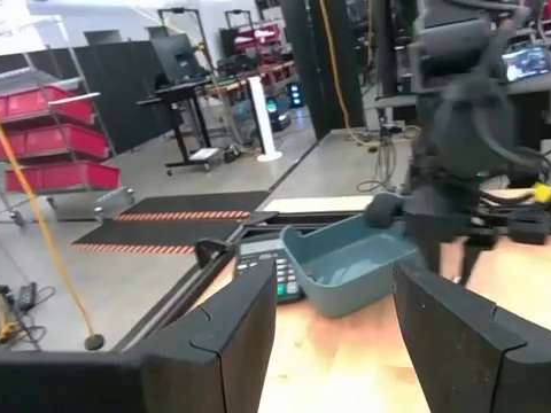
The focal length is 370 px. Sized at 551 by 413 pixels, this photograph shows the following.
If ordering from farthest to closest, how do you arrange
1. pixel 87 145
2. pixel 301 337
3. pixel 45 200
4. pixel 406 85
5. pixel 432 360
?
pixel 45 200
pixel 87 145
pixel 406 85
pixel 301 337
pixel 432 360

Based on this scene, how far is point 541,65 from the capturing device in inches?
34.37

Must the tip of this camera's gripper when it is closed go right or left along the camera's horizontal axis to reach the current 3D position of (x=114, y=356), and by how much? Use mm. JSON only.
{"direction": "left", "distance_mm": 35}

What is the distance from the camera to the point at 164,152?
559.1cm

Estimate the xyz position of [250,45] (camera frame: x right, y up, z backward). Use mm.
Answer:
(-338, 2281, -5314)

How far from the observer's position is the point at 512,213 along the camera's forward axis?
1.109 feet

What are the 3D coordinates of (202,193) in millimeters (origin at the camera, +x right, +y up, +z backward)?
(-706, 130, -3736)

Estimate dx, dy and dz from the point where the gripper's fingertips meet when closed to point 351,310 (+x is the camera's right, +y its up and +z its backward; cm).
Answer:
(8.2, -11.8, -37.7)

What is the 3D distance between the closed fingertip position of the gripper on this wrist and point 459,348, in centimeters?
4.4

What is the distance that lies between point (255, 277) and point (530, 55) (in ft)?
3.615

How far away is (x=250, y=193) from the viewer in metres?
3.426

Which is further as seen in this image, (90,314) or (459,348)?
(90,314)

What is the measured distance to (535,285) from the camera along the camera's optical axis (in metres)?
0.454

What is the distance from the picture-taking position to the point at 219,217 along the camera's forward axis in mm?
3088

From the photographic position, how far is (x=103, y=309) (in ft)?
7.362

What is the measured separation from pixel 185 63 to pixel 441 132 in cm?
429.7

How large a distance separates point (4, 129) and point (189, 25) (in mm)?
2714

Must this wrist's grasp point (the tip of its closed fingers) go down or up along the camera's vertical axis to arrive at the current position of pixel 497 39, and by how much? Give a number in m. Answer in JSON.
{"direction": "up", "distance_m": 0.173}

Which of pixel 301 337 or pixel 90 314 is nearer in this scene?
pixel 301 337

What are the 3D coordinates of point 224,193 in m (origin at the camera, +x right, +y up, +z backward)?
(-0.475, 0.125, -3.590)

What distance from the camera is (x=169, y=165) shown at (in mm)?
4805

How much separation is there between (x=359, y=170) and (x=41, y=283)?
103.21 inches

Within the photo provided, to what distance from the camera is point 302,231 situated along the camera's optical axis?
28.00 inches

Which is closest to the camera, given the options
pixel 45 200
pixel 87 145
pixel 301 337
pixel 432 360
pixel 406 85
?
pixel 432 360

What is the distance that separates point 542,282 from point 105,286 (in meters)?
2.528

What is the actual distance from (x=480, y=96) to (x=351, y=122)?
4.072 meters

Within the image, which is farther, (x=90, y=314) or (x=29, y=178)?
(x=29, y=178)
